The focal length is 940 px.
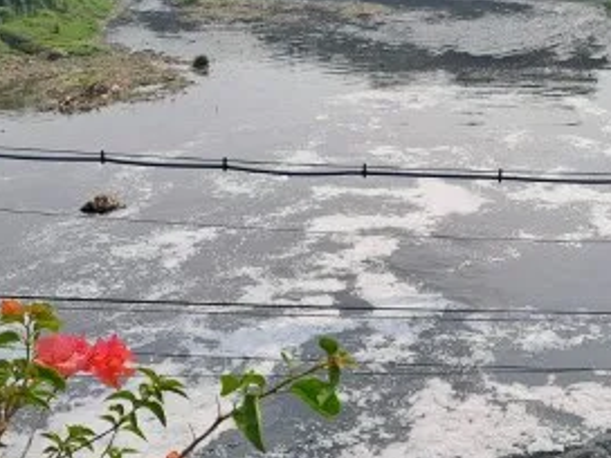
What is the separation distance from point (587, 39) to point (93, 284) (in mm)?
36404

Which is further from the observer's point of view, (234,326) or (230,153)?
(230,153)

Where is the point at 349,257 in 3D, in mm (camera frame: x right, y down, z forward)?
(888, 562, 18832)

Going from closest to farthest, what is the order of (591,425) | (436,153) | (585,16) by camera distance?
(591,425), (436,153), (585,16)

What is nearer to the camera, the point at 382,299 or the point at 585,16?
the point at 382,299

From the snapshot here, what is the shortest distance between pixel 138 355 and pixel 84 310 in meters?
2.76

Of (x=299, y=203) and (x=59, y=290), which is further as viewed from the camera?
(x=299, y=203)

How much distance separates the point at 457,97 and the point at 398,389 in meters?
22.0

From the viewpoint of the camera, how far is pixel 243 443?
12716mm

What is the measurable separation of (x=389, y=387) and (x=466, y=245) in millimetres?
6287

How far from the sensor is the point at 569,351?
14.6m

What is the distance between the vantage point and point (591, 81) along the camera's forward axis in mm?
36400

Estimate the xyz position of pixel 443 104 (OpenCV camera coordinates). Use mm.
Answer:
(4853, -4380, 32781)

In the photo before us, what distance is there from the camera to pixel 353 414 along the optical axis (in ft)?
43.0

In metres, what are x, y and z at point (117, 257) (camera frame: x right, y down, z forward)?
(-3.65, 0.56, 19.14)

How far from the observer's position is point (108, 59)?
138 feet

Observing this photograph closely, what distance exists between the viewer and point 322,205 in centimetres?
2235

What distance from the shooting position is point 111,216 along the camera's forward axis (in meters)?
21.7

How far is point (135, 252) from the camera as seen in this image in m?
19.4

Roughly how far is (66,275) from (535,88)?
2255cm

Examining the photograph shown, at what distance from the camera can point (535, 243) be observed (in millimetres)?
19473

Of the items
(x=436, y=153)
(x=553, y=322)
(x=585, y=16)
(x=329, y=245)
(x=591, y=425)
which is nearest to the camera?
(x=591, y=425)

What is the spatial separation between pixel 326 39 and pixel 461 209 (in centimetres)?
2867
